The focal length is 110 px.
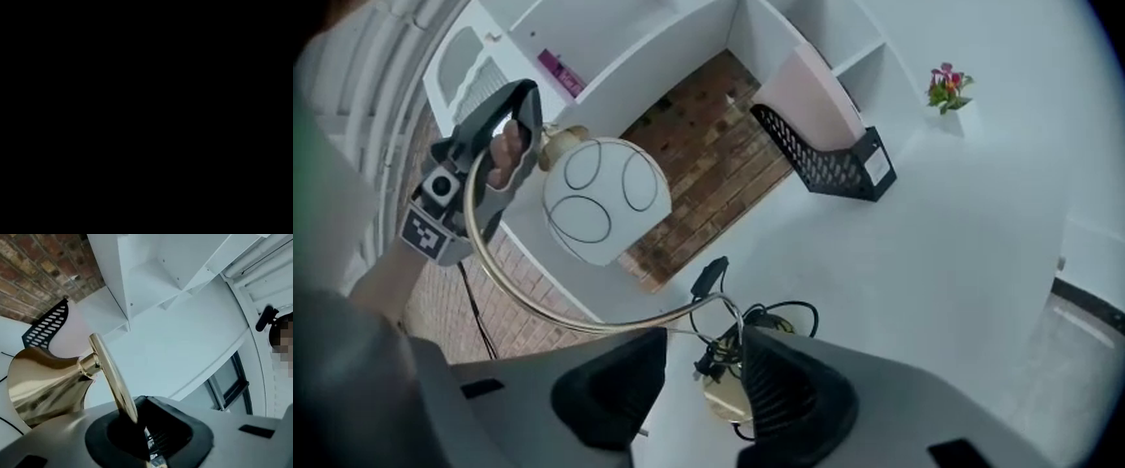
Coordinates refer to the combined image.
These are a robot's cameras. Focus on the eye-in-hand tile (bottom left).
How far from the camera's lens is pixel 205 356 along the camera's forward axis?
1.031m

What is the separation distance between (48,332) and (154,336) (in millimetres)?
733

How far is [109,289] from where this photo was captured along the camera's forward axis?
44.8cm

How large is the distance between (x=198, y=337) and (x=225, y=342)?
16.98 inches

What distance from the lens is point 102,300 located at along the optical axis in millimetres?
456

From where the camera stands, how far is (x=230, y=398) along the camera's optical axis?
4.882 ft

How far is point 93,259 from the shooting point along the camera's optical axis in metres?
0.347

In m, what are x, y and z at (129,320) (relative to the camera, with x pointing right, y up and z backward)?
(-0.081, 0.143, -0.477)

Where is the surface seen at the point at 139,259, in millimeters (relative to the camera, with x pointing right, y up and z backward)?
(-37, 452, -416)

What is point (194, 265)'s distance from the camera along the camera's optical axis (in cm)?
32.4

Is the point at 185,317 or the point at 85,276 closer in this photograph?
the point at 85,276

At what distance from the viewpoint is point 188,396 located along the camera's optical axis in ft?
4.433

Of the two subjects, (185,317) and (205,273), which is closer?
(205,273)

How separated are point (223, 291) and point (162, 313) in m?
1.021

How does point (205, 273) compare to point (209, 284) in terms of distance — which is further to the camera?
point (209, 284)

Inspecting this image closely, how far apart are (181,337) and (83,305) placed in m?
0.821

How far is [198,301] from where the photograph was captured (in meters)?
0.986
